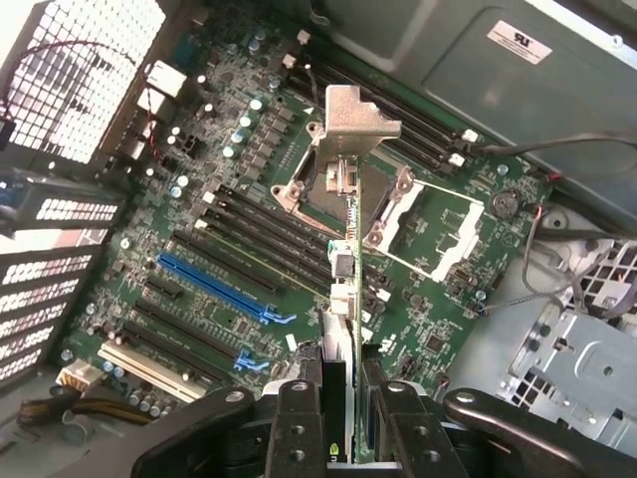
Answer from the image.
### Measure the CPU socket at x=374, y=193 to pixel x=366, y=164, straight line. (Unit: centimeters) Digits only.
2.3

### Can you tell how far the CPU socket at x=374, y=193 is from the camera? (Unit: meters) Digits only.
0.305

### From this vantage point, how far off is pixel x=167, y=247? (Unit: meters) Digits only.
0.304

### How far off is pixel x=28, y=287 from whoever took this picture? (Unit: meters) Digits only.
0.234

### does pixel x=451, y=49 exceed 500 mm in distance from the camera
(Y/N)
N

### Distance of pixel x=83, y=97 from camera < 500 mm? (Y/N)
Y

